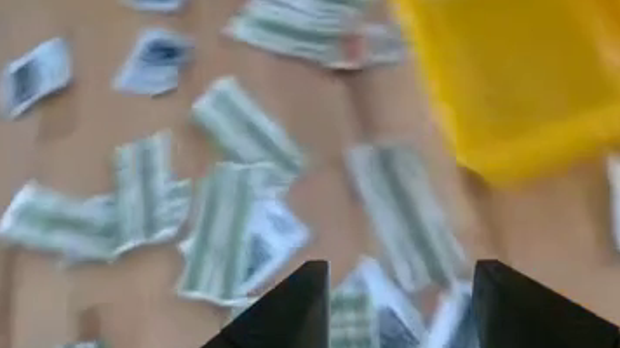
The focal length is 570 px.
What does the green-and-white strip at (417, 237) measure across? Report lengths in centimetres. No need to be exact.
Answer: 3
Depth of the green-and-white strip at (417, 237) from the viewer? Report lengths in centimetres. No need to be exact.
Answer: 28
